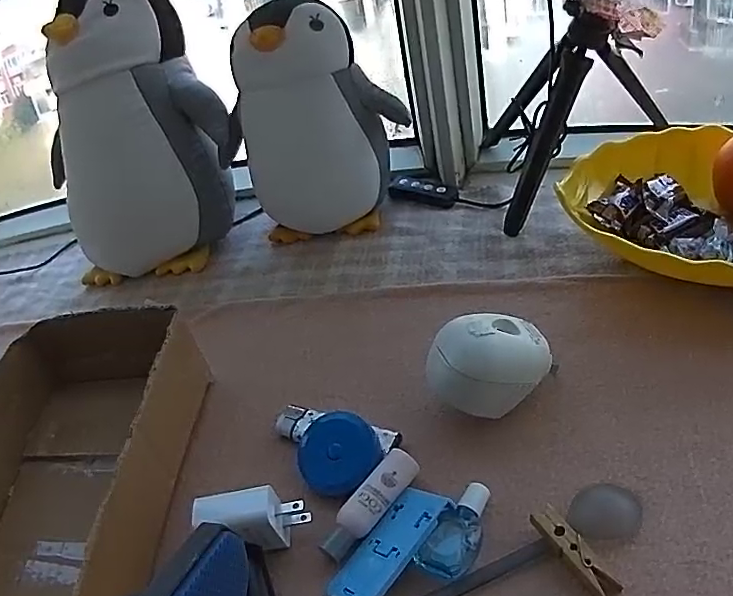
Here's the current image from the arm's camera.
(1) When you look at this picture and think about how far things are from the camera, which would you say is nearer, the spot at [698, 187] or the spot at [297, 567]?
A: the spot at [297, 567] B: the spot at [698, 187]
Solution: A
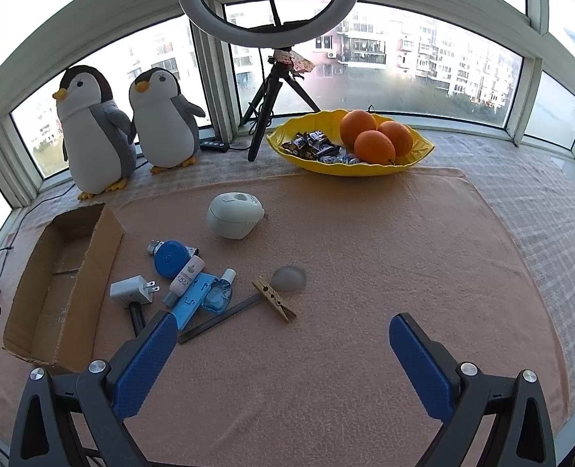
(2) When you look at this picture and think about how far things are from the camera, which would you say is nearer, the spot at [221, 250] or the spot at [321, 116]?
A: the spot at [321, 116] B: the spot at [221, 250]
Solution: B
